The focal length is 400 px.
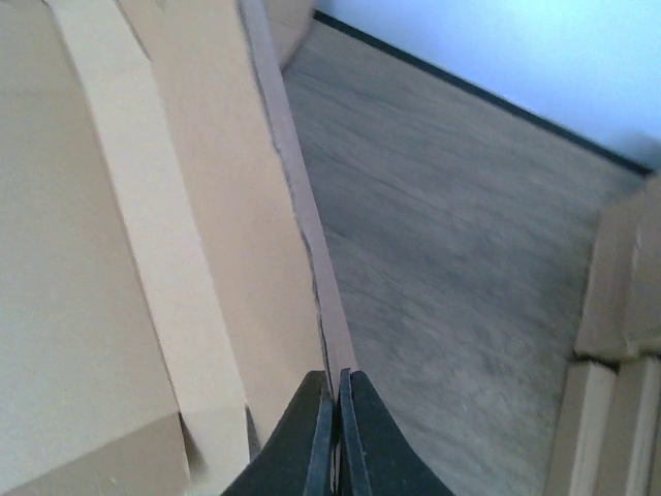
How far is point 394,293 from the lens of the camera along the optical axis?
1.258 feet

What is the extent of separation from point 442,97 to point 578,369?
1.068ft

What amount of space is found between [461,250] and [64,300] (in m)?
0.341

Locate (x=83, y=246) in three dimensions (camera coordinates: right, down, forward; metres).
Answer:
(-0.154, -0.001, 0.251)

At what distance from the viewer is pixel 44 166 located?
242mm

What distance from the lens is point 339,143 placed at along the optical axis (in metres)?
0.433

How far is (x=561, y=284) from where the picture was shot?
415mm

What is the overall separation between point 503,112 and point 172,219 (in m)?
0.411

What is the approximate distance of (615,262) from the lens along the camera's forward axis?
39.8 centimetres

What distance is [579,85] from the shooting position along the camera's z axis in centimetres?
46.2

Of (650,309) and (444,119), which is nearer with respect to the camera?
(650,309)

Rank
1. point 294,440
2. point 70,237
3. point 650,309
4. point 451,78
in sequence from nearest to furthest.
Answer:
point 294,440
point 70,237
point 650,309
point 451,78

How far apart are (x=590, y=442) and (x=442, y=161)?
296 mm

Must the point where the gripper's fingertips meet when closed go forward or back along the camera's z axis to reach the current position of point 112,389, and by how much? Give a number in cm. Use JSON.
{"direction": "forward", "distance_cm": 15.9}

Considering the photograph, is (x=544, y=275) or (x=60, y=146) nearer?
(x=60, y=146)

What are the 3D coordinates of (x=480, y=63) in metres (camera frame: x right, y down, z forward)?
(0.187, -0.226, 0.490)

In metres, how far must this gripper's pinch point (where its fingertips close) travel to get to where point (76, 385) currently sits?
0.214

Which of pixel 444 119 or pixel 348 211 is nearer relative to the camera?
pixel 348 211

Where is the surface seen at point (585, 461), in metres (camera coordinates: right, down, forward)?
(0.210, 0.174, 0.326)

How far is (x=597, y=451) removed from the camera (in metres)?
0.328

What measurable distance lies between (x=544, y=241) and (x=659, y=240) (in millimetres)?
97

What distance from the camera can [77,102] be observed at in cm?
26.3

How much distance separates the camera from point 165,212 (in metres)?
0.266

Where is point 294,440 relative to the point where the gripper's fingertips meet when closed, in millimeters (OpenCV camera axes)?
(-7, -4, -32)

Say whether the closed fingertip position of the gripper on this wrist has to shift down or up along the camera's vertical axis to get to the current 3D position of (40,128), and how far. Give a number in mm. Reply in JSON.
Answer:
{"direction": "up", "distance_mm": 109}

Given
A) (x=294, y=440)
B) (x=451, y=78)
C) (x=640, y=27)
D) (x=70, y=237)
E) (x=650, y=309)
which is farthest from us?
(x=451, y=78)

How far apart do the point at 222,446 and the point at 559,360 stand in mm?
317
